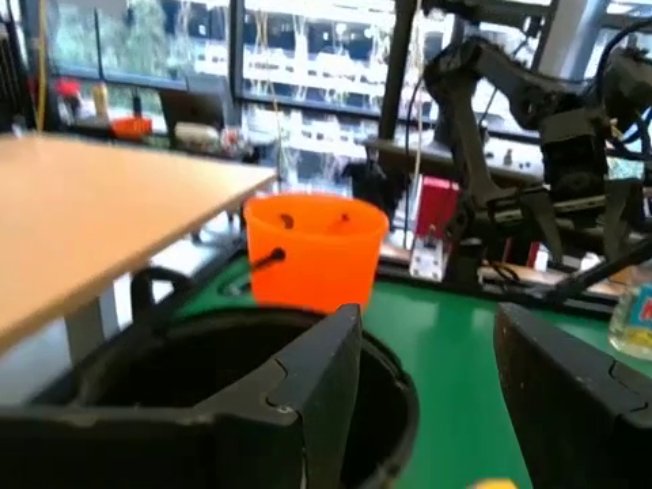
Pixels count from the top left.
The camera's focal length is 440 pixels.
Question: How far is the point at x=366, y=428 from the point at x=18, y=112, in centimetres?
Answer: 223 cm

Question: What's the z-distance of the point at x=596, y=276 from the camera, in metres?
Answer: 0.61 m

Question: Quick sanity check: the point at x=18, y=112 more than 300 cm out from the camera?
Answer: nope

